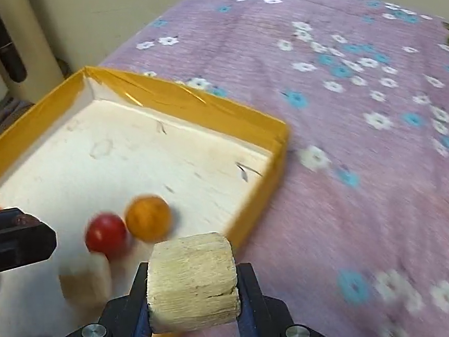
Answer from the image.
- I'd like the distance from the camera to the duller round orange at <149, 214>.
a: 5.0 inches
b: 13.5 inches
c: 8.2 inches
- c
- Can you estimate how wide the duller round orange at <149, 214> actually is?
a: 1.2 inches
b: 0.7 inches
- a
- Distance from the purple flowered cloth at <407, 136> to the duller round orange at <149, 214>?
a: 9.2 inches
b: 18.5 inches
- a
